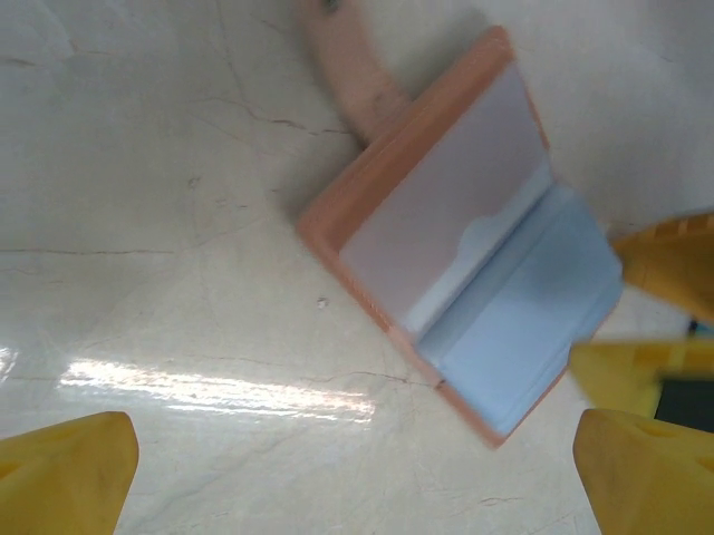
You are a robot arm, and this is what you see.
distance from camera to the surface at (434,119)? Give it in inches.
~6.3 inches
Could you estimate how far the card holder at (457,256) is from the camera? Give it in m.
~0.178 meters
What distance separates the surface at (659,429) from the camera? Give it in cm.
~7.8 centimeters
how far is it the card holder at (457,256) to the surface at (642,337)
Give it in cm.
~15.6 centimeters
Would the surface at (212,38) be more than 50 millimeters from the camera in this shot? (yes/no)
Yes
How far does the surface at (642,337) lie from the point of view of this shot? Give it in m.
~0.255 meters
